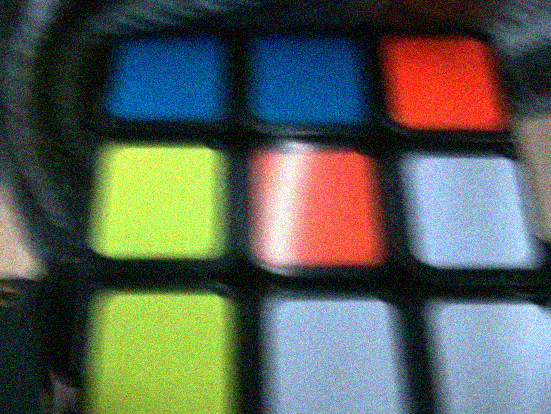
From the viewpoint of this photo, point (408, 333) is 6.6 centimeters away.
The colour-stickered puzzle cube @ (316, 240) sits 7.0 centimeters from the camera.
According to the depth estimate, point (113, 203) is 7.0 centimeters from the camera.
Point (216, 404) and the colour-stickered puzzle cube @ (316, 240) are 2.8 centimeters apart.
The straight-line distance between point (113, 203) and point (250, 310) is 2.8 centimeters.
